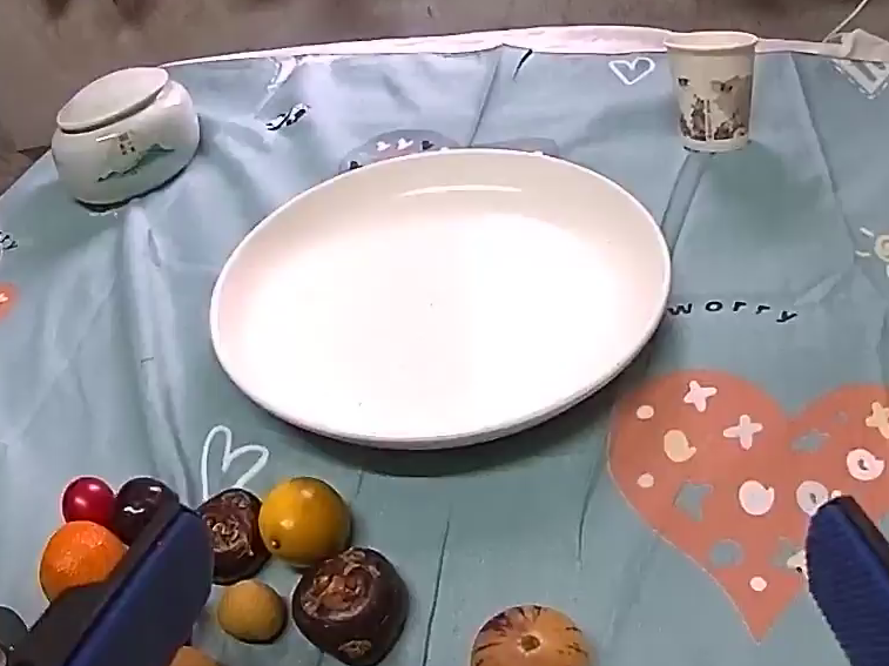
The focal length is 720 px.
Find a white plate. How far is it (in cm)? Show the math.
Position in the image: (446, 295)
Edge pixels: (212, 345), (668, 253)
Apparent size = √((668 - 212)² + (345 - 253)²) = 465 px
Actual size ≈ 24.8 cm
Depth = focal length · actual size / apparent size = 720 · 24.8 / 465 = 38.4 cm
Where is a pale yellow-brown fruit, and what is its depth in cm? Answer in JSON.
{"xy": [250, 609], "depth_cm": 25.6}
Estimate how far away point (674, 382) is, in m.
0.350
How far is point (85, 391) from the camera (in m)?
0.376
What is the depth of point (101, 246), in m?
0.491
